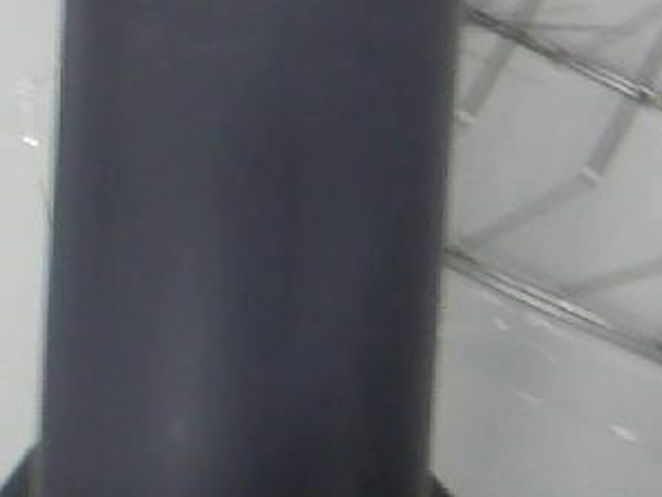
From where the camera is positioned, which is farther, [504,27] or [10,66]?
[504,27]

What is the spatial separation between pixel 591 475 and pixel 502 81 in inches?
5.33

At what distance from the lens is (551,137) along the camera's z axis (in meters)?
0.395

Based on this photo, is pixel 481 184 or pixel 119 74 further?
pixel 481 184

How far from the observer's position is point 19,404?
13.68 inches

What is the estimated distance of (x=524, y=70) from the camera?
1.296 ft

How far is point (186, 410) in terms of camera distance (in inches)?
3.16

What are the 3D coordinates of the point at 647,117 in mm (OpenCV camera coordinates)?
(108, -45, 402)

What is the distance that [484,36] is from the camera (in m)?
0.394

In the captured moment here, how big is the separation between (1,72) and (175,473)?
0.303 metres

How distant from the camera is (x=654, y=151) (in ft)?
1.317

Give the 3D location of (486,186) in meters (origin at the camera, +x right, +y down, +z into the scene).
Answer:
(0.052, -0.021, 0.388)

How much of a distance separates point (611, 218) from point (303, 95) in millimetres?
330

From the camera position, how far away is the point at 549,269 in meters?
0.389

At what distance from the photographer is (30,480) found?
0.102 m

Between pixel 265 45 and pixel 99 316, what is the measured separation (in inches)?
0.93

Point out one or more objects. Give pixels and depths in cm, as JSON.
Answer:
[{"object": "brush handle", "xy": [258, 182], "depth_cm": 8.0}]

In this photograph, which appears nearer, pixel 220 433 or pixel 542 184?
pixel 220 433
